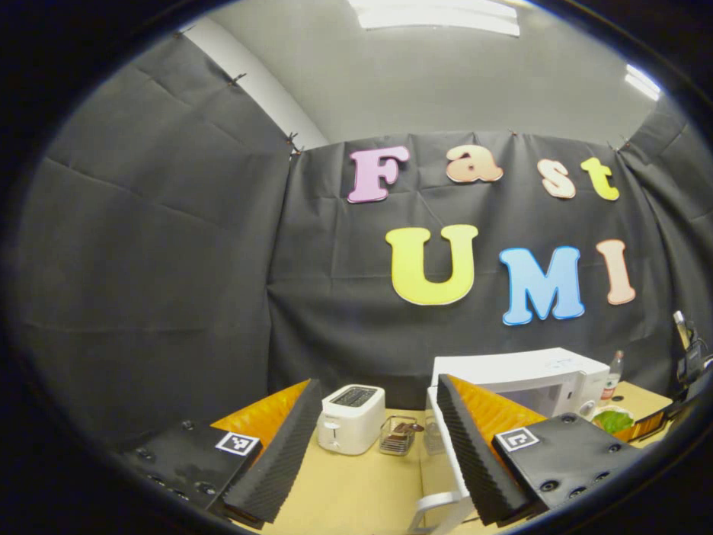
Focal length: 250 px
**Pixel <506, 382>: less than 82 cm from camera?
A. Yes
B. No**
A

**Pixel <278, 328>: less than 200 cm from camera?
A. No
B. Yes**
B

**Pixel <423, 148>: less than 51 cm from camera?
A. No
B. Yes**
A

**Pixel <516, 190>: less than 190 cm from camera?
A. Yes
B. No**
A

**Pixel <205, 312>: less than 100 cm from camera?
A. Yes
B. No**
A

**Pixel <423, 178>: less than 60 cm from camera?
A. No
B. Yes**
A

